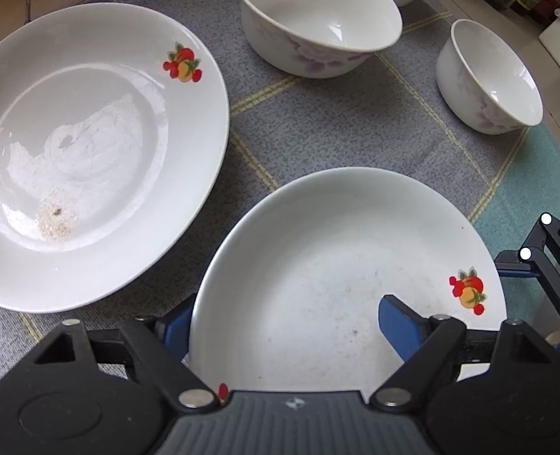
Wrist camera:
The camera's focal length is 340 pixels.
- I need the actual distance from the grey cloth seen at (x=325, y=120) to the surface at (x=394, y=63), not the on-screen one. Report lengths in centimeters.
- Close to 9.6 centimeters.
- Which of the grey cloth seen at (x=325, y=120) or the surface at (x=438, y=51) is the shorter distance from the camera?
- The closer one is the grey cloth seen at (x=325, y=120).
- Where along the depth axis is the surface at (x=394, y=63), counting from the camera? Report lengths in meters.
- 0.236 meters.
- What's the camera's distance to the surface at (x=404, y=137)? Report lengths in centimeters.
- I'd say 21.5 centimeters.
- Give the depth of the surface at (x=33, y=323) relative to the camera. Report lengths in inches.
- Roughly 5.1 inches.
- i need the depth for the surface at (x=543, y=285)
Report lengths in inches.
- Maybe 6.1 inches.
